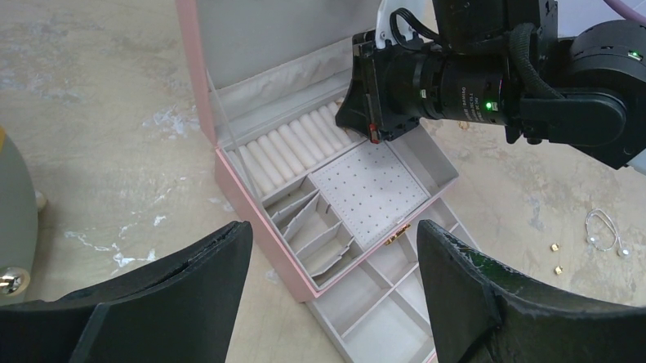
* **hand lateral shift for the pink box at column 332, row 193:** Left by 12 millimeters.
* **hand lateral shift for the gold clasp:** Right by 46 millimeters.
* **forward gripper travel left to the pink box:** 147 millimeters.
